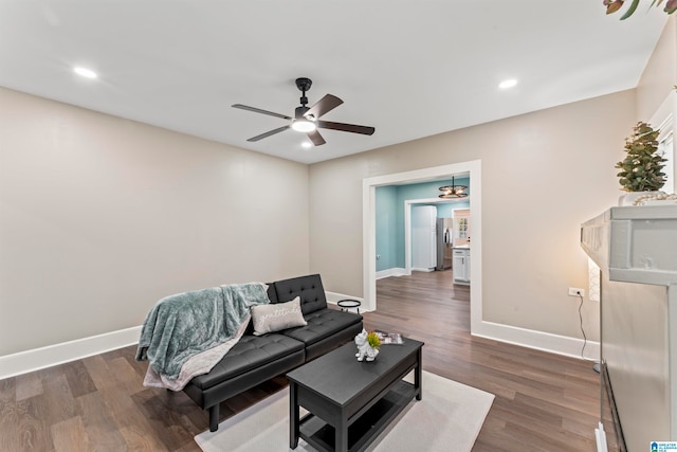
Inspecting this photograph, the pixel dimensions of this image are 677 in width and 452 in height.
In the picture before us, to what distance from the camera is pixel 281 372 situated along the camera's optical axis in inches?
98.9

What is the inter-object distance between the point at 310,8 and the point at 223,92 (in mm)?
1506

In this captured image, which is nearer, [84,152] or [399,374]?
[399,374]

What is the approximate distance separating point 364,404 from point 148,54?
3167 mm

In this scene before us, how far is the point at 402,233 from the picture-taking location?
8.64 meters

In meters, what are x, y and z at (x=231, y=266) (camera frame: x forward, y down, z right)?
(4.67, 0.67, -1.80)

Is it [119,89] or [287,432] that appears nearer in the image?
[287,432]

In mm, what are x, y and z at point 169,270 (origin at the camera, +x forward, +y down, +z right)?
(3967, 633, -2403)

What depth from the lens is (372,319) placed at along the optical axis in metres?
4.57

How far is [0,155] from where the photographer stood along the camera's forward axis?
2.82 m

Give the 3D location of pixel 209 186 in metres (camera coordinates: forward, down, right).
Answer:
(4.43, -0.62, -2.04)

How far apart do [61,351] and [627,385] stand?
4.67 metres

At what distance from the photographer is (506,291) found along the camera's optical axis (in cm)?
364

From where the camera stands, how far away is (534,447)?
1.92 meters

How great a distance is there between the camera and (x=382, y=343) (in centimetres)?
247

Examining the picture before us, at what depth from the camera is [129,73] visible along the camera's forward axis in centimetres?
256

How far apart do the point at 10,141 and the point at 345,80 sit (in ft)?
11.5

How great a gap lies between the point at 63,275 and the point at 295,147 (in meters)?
3.46

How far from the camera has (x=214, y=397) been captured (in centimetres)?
206

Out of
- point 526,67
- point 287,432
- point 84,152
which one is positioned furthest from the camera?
point 84,152

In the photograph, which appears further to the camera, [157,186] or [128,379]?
[157,186]

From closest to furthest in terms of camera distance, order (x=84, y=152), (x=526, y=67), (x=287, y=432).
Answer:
(x=287, y=432)
(x=526, y=67)
(x=84, y=152)

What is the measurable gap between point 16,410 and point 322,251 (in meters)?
4.33
